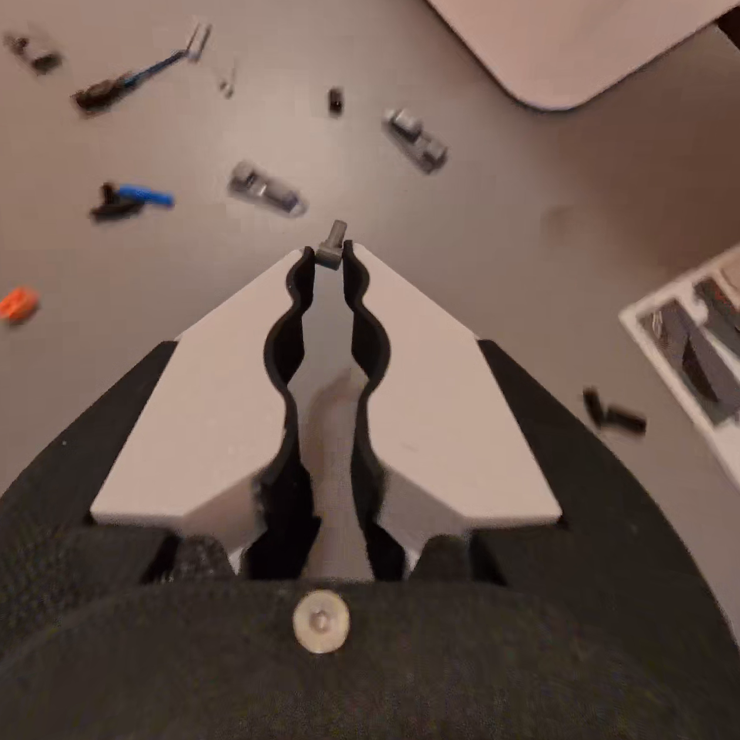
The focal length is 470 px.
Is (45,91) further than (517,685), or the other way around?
(45,91)

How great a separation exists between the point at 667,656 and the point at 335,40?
26.6cm

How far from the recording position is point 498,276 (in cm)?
22.3

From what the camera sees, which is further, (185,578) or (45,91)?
(45,91)

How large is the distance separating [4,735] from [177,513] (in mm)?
25

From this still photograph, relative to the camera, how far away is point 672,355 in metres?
0.229

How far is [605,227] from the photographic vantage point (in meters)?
0.231

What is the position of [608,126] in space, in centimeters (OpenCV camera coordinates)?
(12.1, -12.6, 23.6)

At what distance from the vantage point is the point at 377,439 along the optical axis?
7.7 cm

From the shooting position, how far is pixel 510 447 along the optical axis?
0.078 m

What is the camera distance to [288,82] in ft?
0.718

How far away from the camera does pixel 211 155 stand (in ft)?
0.694

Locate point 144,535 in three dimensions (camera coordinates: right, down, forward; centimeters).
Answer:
(-2.9, 2.1, 6.3)

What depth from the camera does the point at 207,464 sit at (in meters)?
0.071

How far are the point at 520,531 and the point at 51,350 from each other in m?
0.207

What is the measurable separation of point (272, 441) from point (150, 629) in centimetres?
2.9

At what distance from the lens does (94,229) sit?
7.96 inches

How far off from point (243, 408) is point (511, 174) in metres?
0.203

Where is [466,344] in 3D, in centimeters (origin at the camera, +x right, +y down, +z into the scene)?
(1.8, -0.6, 9.6)
